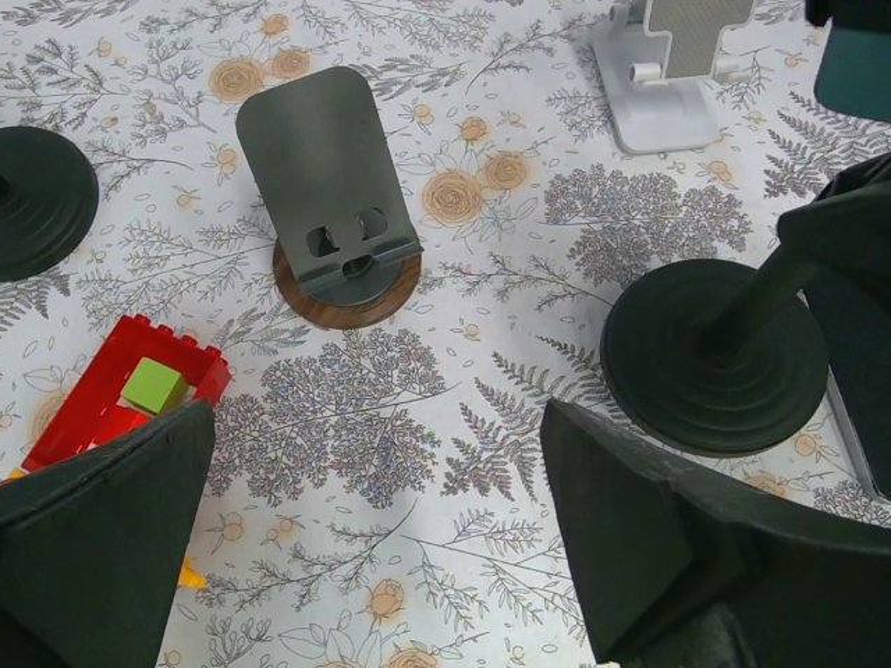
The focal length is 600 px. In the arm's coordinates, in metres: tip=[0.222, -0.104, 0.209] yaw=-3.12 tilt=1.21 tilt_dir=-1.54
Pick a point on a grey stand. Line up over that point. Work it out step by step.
Grey stand: at (327, 187)
Going straight down, the gripper lands at: (387, 491)
Gap right in the image ≈ -0.029 m
Gap up in the image ≈ 0.141 m
Image right, in the arm's axes = (cos(yaw), sin(yaw)) = (cos(-3.12), sin(-3.12)) = (-1.000, -0.022)
Image up, in the arm's axes = (-sin(yaw), cos(yaw)) = (0.022, -1.000)
Move = gap right · image right + gap up · image up = -0.029 · (-1.000, -0.022) + 0.141 · (0.022, -1.000) = (0.032, -0.140) m
New position = tip + move = (0.222, -0.104) + (0.032, -0.140) = (0.254, -0.244) m
Length of the move = √(0.032² + (-0.140)²) = 0.144 m
Lined up before the move (within 0.02 m)? 0.144 ≥ 0.02, so no
